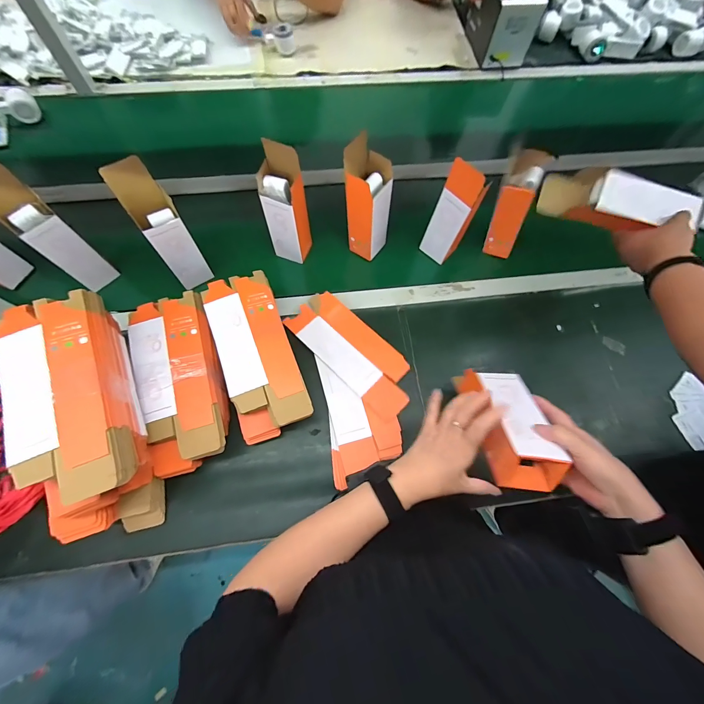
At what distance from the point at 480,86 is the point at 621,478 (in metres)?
1.24

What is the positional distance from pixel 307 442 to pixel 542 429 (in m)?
0.37

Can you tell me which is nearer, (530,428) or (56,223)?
(530,428)

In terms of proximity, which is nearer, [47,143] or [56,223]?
[56,223]

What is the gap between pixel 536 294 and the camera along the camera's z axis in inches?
28.75

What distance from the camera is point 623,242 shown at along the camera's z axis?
0.57 m

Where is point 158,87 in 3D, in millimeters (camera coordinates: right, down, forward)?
(-538, -736, 918)

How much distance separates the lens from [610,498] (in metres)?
0.36

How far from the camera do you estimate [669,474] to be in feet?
1.48

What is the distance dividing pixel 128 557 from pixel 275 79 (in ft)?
3.91

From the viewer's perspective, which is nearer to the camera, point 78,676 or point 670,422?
point 670,422

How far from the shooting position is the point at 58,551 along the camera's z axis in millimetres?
504

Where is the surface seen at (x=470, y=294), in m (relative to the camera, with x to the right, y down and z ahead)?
(0.259, -0.127, 0.721)

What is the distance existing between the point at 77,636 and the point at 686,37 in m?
2.36

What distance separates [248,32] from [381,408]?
1157 millimetres

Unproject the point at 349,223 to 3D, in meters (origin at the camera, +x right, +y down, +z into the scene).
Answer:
(-0.004, -0.263, 0.674)

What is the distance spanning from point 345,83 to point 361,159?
2.014ft

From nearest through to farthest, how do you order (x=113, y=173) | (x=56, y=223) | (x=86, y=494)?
1. (x=86, y=494)
2. (x=113, y=173)
3. (x=56, y=223)

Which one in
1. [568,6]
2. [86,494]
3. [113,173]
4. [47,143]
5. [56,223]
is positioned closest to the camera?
[86,494]

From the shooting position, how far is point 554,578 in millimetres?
222

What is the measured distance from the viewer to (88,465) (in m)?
0.39

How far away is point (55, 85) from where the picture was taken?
0.93m

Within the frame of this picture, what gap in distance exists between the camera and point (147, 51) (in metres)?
0.92
